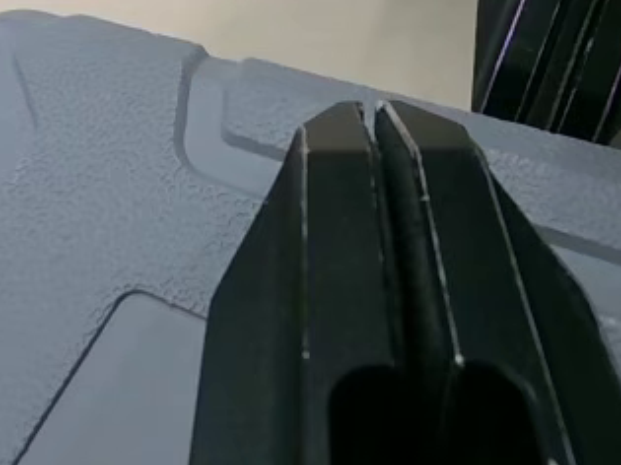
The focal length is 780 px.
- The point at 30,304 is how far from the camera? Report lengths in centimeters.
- 10.3 centimeters
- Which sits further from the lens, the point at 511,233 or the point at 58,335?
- the point at 58,335
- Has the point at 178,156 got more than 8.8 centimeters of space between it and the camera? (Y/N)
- Y
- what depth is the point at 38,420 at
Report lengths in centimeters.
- 9.4 centimeters
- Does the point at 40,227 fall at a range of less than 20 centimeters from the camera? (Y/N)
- Y
